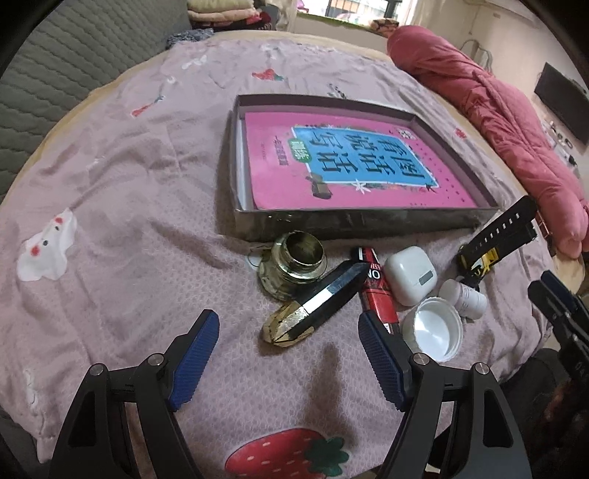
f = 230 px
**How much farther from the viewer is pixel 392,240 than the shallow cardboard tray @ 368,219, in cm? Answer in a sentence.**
Depth-wise, pixel 392,240 exceeds the shallow cardboard tray @ 368,219 by 2.9 centimeters.

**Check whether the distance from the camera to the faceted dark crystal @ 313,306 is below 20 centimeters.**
Yes.

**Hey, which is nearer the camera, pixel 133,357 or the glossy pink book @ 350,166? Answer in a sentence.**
Of pixel 133,357 and the glossy pink book @ 350,166, the one in front from the camera's view is pixel 133,357.

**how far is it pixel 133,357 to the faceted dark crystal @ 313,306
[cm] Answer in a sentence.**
The 3D distance between pixel 133,357 and the faceted dark crystal @ 313,306 comes to 12.2 centimeters.

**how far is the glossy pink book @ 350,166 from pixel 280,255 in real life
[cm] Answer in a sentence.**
A straight line from pixel 280,255 to the glossy pink book @ 350,166 would be 14.5 centimeters long.

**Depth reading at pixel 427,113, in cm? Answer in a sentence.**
Seen from the camera, pixel 427,113 lies at a depth of 41.3 centimeters.

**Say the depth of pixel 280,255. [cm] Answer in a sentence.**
Measured from the camera, pixel 280,255 is 13.8 centimeters away.

